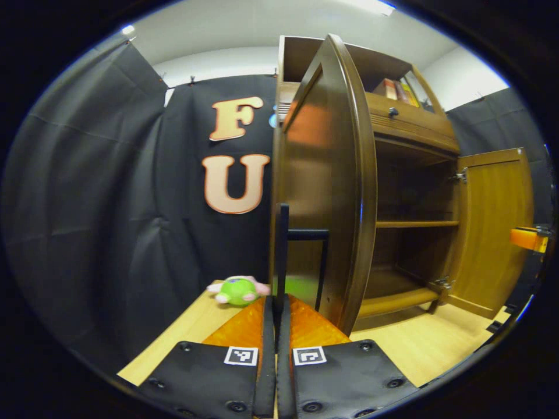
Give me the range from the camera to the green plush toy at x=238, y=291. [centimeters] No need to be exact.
approximately 56 cm
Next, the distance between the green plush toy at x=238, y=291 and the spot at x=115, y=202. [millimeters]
approximately 621 mm
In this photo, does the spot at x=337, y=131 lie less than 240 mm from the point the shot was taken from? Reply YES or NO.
YES
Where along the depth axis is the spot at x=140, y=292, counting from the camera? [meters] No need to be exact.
approximately 0.57 m
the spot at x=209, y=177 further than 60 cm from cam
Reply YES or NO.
YES
